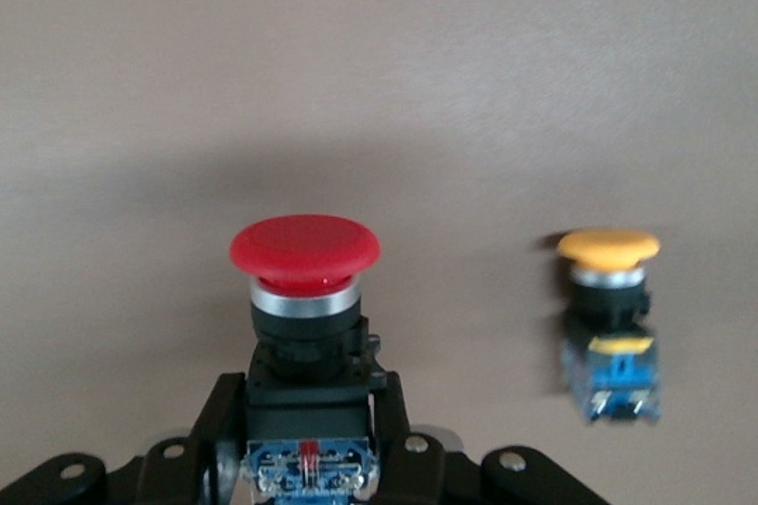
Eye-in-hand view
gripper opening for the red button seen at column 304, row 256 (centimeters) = 4
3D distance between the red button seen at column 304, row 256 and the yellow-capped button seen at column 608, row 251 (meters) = 0.15
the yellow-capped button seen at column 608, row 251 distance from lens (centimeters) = 22
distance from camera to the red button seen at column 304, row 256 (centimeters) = 14
